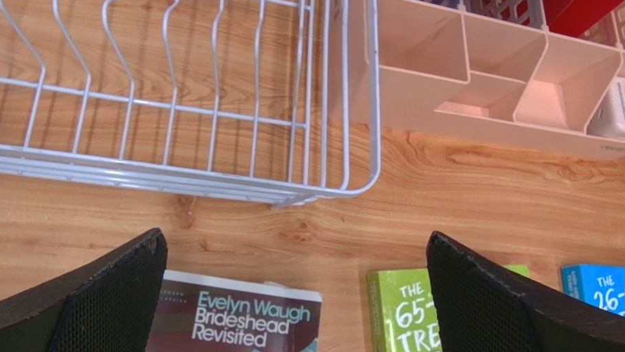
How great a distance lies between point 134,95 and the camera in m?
0.339

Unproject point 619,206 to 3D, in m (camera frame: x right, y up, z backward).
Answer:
(0.312, -0.031, -0.461)

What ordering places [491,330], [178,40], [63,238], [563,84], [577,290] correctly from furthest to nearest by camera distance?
[563,84] → [577,290] → [178,40] → [63,238] → [491,330]

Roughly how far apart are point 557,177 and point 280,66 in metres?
0.293

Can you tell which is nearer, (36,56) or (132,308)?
(132,308)

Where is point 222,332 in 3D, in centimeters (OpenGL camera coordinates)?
(-5.9, -10.2, -28.6)

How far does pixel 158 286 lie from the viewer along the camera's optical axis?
5.39 inches

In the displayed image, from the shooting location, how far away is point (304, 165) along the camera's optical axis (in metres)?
0.362

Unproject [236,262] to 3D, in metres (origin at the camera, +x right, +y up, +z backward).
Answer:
(-0.057, -0.064, -0.326)

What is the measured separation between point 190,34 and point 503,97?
0.908ft

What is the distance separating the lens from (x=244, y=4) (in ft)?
1.293

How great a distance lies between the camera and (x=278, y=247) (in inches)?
13.36

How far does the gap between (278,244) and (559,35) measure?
285 mm

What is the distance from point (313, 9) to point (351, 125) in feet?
0.372

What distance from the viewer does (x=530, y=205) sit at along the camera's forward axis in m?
0.427

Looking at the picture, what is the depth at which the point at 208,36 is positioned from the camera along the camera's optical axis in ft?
1.227

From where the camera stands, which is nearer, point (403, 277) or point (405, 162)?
point (403, 277)

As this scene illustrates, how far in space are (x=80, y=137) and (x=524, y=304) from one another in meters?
0.316

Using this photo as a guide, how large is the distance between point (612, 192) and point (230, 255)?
39.6 centimetres

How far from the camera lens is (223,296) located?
293 mm

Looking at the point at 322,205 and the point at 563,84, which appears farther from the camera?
the point at 563,84

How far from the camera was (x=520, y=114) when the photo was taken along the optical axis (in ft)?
1.386

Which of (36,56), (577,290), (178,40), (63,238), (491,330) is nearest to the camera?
(491,330)
